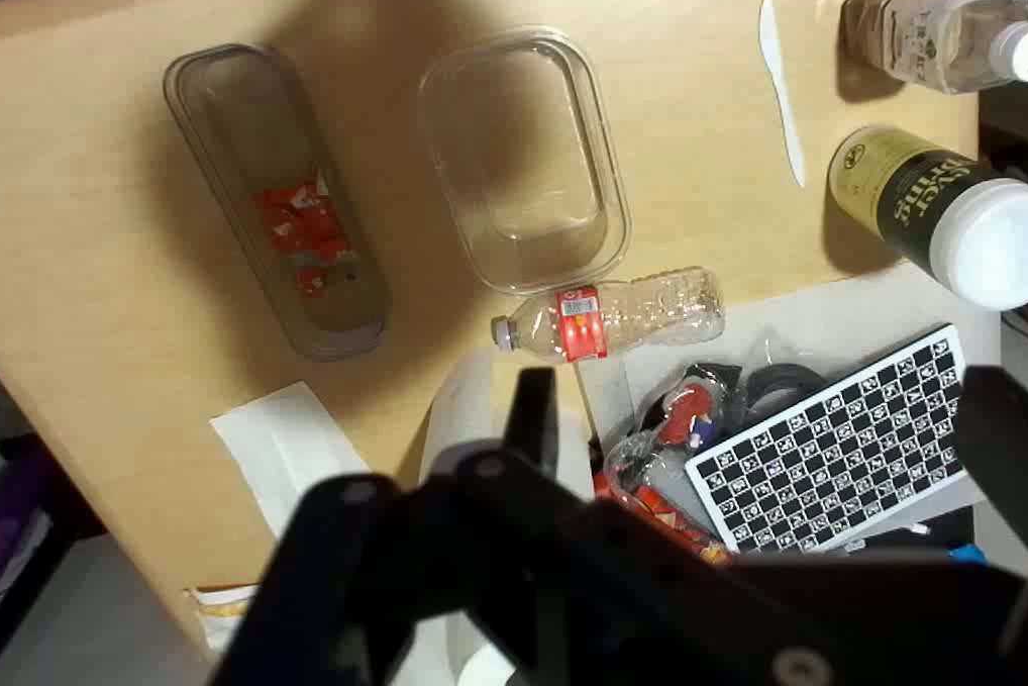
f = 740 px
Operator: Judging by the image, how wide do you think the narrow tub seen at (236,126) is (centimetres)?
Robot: about 11 centimetres
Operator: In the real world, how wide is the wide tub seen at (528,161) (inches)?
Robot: about 6 inches
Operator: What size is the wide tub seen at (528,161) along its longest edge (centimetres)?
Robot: about 21 centimetres
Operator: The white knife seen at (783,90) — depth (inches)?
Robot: about 25 inches
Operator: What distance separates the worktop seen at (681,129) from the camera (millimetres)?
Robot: about 628 millimetres
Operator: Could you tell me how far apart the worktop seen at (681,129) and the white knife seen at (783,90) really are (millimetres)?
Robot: about 92 millimetres
